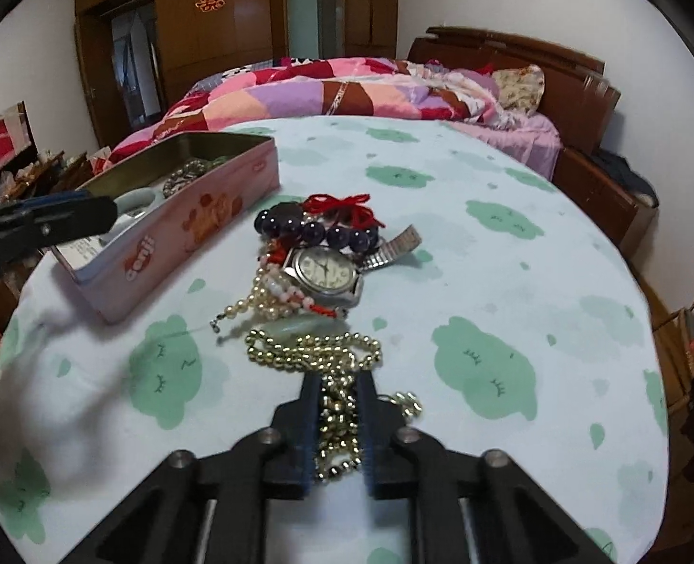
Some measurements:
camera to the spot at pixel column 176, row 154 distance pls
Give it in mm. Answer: 276
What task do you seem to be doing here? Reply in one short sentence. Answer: I seem to be picking up a gold beaded necklace from a pile of jewellery, perhaps to sort it or put it away.
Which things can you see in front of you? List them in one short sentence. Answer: I can see a bead necklace, a wristwatch, bracelets, a pink box, a patterned tablecloth and a bed with colourful bedding.
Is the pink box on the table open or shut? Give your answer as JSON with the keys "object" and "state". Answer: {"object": "pink box", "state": "open"}
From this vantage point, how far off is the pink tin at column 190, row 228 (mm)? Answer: 176
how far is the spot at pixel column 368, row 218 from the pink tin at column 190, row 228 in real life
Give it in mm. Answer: 119
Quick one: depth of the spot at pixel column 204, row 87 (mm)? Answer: 1309
